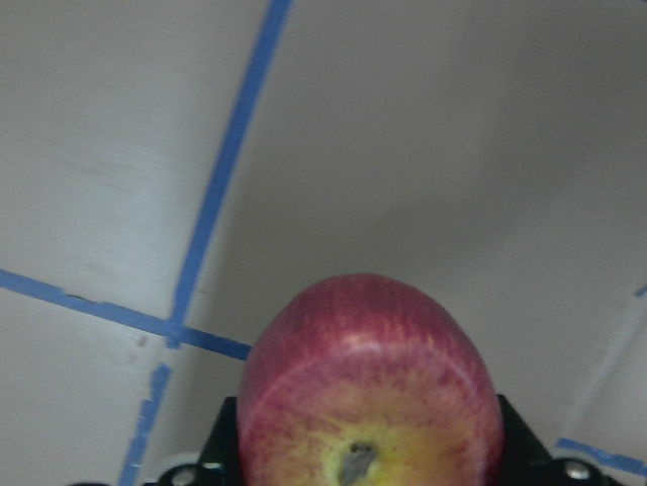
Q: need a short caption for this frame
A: Apple above a surface with blue lines
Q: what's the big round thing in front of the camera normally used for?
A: It's a fruit, normally eaten raw or used in cooking and baking.
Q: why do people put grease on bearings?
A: It cuts friction and wear between the moving parts and helps keep out moisture and dirt.
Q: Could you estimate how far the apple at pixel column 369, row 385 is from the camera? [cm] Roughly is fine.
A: Depth: 13 cm.
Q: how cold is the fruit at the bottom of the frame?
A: Can't tell its temperature from a photo.
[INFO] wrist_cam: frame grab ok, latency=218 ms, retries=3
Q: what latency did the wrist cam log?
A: 218 ms
